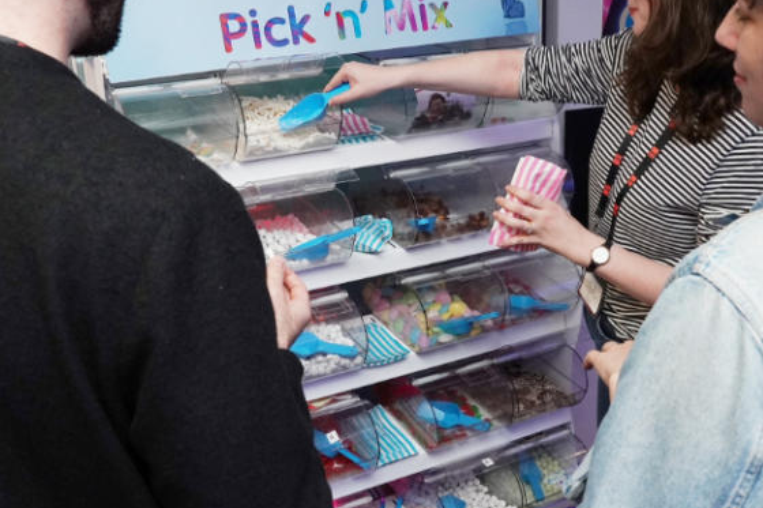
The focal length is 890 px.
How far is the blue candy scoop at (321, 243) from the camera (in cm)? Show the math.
Edges: (283, 257), (360, 228)
True span ~ 19.7 cm
Span in the image = sqrt((360 - 283)**2 + (257 - 228)**2) = 82 px
Distance from the camera = focal length * true span / span in the image = 890 * 19.7 / 82 = 213.8 cm
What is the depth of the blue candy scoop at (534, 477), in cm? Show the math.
Edges: (523, 460), (544, 498)
True span ~ 13.3 cm
Span in the image = sqrt((544 - 523)**2 + (498 - 460)**2) = 43 px
Distance from the camera = focal length * true span / span in the image = 890 * 13.3 / 43 = 275.3 cm
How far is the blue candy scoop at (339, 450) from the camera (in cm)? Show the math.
Edges: (316, 430), (364, 469)
True span ~ 16.3 cm
Span in the image = sqrt((364 - 316)**2 + (469 - 430)**2) = 62 px
Distance from the camera = focal length * true span / span in the image = 890 * 16.3 / 62 = 234.0 cm
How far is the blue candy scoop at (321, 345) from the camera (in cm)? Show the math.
Edges: (295, 339), (355, 357)
True span ~ 15.4 cm
Span in the image = sqrt((355 - 295)**2 + (357 - 339)**2) = 63 px
Distance from the camera = focal length * true span / span in the image = 890 * 15.4 / 63 = 217.6 cm
